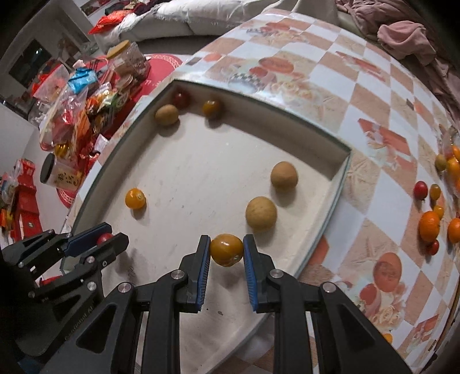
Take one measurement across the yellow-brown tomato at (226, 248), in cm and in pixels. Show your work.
Actual size: about 2.3 cm
Edges: (226, 233), (226, 267)
Size in the image = 267 - 233 = 34 px
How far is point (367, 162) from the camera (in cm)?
14.4
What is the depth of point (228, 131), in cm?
17.7
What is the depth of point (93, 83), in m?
0.456
